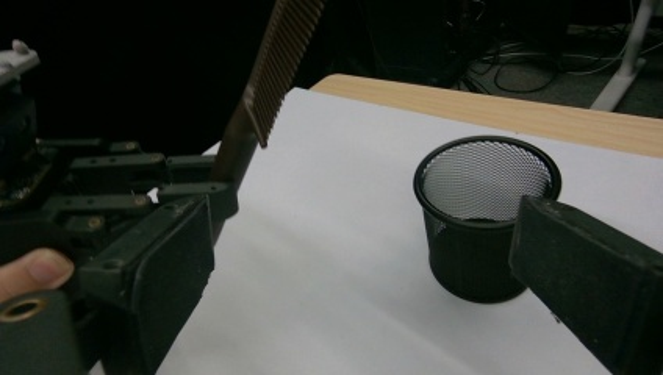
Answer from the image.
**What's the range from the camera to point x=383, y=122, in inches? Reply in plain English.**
From the lens, point x=383, y=122 is about 18.9 inches away.

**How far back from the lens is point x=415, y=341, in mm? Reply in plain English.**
Looking through the camera, point x=415, y=341 is about 256 millimeters away.

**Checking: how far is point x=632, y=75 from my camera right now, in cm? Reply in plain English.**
Point x=632, y=75 appears at a camera distance of 133.5 centimeters.

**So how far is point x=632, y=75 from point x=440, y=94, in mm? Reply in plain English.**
The Euclidean distance from point x=632, y=75 to point x=440, y=94 measures 1336 millimeters.

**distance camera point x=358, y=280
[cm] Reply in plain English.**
Point x=358, y=280 appears at a camera distance of 30.8 centimeters.

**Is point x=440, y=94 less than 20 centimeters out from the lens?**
no

